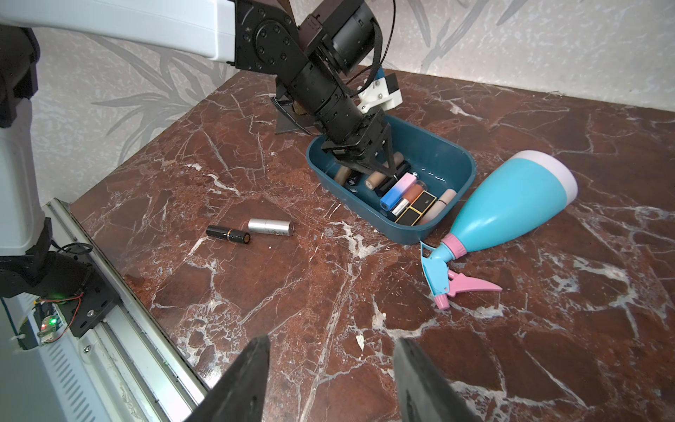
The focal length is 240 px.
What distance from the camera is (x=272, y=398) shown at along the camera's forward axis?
0.283m

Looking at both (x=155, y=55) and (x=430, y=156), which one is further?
(x=155, y=55)

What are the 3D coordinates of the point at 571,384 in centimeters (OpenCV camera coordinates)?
(24.9, 16.4, 24.3)

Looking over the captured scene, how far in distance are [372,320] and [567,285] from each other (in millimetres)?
241

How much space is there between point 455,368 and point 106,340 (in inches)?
19.21

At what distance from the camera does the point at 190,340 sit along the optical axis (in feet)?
1.105

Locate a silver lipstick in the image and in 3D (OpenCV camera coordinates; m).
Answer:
[271,226], at (-0.096, 0.021, 0.394)

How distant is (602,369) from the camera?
245 mm

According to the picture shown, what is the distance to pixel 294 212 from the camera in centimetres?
42.7

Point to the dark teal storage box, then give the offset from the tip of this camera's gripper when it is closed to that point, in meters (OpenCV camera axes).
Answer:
(413, 230), offset (0.104, -0.030, 0.199)

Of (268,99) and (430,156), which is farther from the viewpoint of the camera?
(268,99)

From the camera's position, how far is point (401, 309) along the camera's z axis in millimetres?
309

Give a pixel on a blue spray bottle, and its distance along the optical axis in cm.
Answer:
(511, 208), 28.2 cm

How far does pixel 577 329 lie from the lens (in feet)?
0.872

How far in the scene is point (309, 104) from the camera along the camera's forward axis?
1.020 ft

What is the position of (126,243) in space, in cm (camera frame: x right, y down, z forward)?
(-39.4, 5.5, 46.1)

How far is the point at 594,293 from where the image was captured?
0.280 m

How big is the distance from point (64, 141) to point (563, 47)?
1.084 m

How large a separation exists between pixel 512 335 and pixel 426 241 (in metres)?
0.138

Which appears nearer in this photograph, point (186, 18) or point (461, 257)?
point (186, 18)
